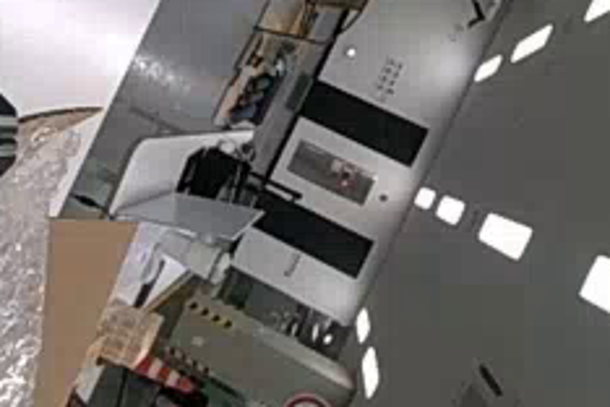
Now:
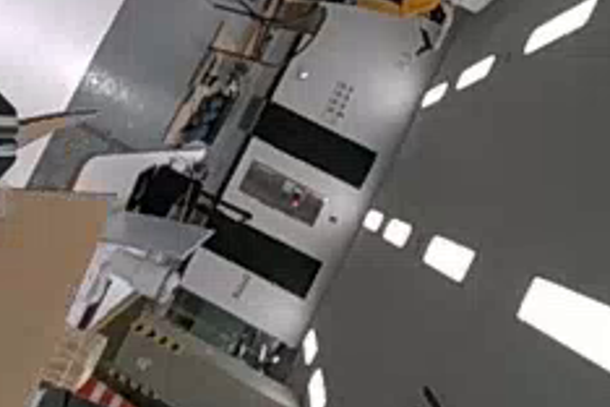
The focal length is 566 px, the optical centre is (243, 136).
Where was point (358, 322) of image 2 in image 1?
[411, 301]
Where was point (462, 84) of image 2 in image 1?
[518, 56]
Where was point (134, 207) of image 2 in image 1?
[184, 189]
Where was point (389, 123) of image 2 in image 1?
[441, 99]
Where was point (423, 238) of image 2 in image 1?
[477, 216]
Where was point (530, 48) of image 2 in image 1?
[591, 15]
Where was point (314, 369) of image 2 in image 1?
[366, 348]
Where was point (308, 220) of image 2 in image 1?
[358, 199]
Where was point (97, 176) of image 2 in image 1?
[147, 160]
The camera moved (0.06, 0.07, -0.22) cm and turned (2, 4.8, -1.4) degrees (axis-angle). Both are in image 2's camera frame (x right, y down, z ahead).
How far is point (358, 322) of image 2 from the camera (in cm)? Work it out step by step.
Match in image 1: (411, 301)
Lens distortion: small
Corrected for the turn = (411, 301) rotated by (-2, -4.8, 1.4) degrees = (358, 322)
Parallax in x = 358 − 358 = 0 px, too small to triangulate
Depth by eye ≈ 720.1 cm
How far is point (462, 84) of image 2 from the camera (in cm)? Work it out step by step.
Match in image 1: (518, 56)
Lens distortion: small
Corrected for the turn = (518, 56) rotated by (-2, -4.8, 1.4) degrees = (462, 84)
Parallax in x = 462 − 462 = 0 px, too small to triangulate
Depth by eye ≈ 810.9 cm
